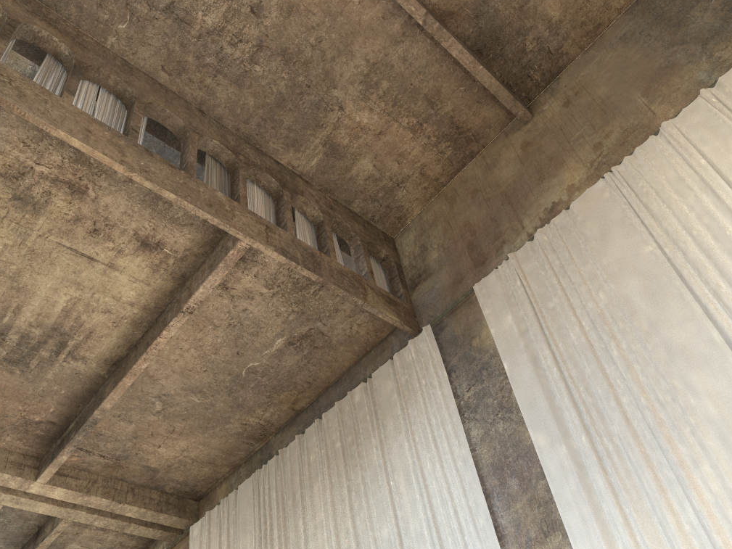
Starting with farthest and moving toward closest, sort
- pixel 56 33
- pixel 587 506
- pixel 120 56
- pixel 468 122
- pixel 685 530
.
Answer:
pixel 468 122 > pixel 120 56 > pixel 56 33 > pixel 587 506 > pixel 685 530

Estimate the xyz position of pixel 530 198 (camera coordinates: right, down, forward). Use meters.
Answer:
(2.65, -1.20, 10.51)

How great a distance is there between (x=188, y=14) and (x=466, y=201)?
539cm

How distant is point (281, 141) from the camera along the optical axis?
37.4 ft

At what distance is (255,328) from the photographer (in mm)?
11114

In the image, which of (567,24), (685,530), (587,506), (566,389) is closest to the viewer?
(685,530)

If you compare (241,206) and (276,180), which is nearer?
(241,206)

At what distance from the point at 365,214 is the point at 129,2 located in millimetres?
5212

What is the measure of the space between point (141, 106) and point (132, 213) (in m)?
1.54

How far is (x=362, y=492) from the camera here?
1001cm

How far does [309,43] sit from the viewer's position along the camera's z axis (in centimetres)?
1045

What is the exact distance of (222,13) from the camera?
999 cm

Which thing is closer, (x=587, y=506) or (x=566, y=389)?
(x=587, y=506)

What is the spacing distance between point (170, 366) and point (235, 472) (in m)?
3.63

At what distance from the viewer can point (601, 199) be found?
911 cm

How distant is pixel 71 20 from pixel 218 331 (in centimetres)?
507

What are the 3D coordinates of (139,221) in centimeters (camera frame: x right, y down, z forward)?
(-328, -75, 942)

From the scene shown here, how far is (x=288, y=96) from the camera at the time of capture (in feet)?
35.9

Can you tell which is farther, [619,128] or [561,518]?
[619,128]

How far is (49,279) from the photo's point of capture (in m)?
9.82

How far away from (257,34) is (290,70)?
0.73 m

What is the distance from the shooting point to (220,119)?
36.1ft

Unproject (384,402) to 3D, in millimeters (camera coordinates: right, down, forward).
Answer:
(321, 2166, 10676)
